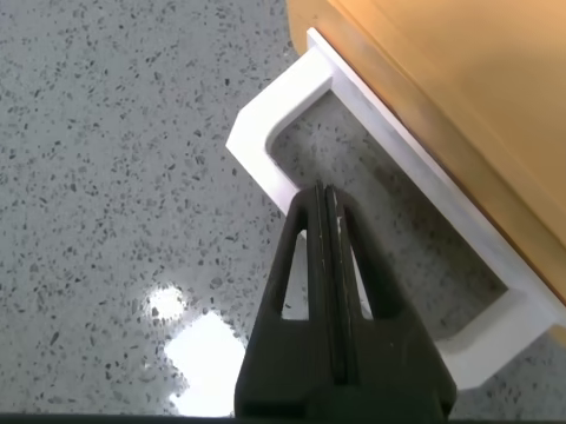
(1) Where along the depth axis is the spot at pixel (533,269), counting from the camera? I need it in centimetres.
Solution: The depth is 13.6 cm.
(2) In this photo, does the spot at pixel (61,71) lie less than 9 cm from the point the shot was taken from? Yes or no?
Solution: no
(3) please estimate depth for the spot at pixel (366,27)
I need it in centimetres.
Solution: It's about 12.1 cm away.
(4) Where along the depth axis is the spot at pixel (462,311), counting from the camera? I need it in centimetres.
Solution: The depth is 19.0 cm.
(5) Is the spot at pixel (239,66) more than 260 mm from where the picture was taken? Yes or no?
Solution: no
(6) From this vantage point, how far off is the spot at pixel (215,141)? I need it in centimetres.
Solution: Depth: 20.2 cm.
